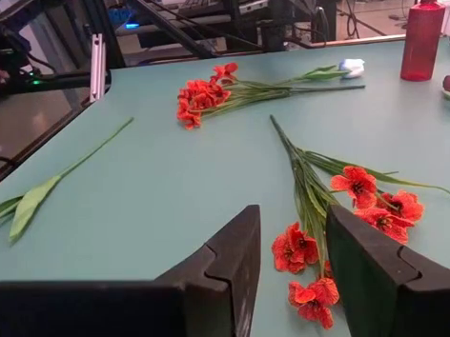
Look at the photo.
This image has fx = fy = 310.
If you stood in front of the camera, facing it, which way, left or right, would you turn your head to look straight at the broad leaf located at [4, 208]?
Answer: right
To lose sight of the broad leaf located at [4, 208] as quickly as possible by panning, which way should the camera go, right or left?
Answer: right
